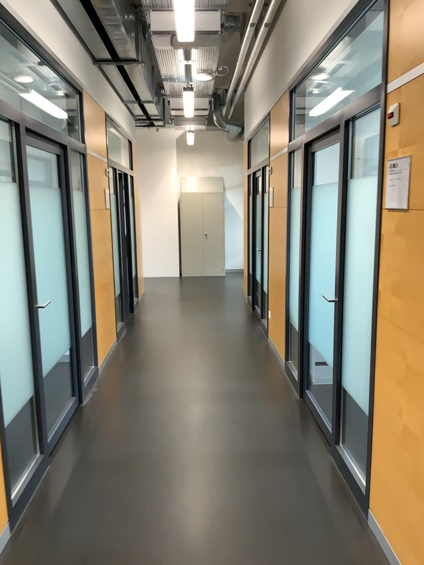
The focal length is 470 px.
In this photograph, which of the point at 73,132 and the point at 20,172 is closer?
the point at 20,172

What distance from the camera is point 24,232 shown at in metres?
2.66

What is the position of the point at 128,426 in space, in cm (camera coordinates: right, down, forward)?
(-61, 111, 348)

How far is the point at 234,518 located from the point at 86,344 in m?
2.19

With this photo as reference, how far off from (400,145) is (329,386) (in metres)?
2.57

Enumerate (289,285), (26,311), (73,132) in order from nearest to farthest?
(26,311)
(73,132)
(289,285)

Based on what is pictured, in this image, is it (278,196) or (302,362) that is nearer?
(302,362)

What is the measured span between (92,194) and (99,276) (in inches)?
33.2

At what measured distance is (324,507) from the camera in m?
2.52

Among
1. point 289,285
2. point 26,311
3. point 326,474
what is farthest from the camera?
point 289,285

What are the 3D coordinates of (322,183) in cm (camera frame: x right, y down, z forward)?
(108, -90, 455)

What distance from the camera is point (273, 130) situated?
4.78 metres

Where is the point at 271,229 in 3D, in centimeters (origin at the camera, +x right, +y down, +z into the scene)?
(64, -49, 495)

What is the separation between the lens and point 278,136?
4566mm

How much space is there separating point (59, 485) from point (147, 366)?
2.07 metres

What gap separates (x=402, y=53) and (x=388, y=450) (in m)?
1.69

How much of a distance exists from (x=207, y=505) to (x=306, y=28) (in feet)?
11.4

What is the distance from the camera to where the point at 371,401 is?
2225 millimetres

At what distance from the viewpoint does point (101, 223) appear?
4547mm

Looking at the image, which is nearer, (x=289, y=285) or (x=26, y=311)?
(x=26, y=311)

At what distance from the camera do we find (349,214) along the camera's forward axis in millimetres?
2742

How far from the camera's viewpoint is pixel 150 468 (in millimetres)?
2924

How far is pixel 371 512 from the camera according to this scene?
2.25m
